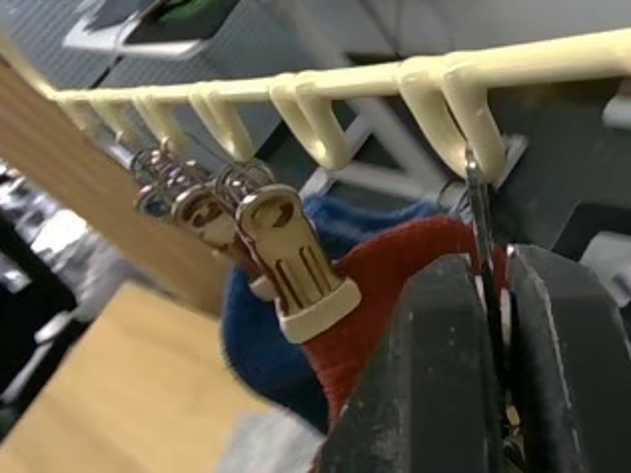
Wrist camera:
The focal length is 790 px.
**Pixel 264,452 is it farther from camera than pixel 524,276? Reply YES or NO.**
YES.

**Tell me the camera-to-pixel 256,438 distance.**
Pixel 256,438 has a depth from the camera of 46.1 cm.

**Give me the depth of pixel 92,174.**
The estimated depth of pixel 92,174 from the camera is 54.0 cm.

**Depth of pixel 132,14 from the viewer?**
From the lens, pixel 132,14 is about 126.5 cm away.

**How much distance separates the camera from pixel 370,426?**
The z-distance from the camera to pixel 370,426 is 7.0 cm.

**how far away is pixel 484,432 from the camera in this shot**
Along the camera's viewing axis, pixel 484,432 is 6.5 cm out.

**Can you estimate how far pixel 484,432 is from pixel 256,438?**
The straight-line distance between pixel 256,438 and pixel 484,432 is 41.0 cm.

